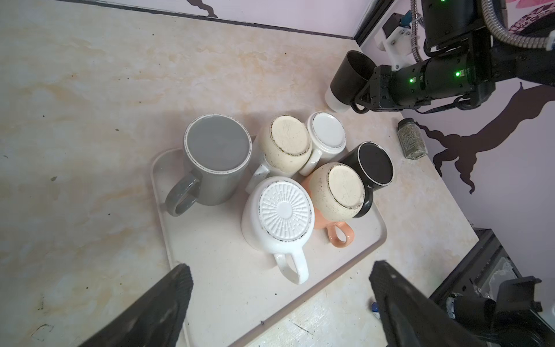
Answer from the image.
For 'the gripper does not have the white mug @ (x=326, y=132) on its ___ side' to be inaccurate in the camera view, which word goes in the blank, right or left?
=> right
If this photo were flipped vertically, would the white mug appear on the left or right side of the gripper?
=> right
